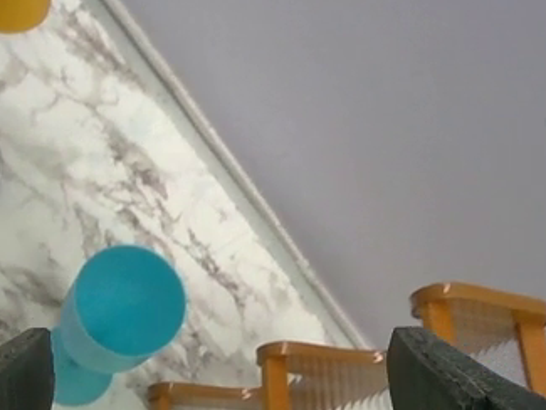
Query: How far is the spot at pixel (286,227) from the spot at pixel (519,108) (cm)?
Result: roughly 31.3 centimeters
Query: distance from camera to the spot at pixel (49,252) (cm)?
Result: roughly 61.7 centimeters
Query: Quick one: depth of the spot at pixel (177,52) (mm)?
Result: roughly 791 millimeters
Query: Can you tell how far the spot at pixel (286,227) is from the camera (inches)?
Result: roughly 30.7 inches
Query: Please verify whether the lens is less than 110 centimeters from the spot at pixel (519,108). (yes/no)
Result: yes
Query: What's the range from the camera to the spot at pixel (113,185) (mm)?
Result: roughly 688 millimeters
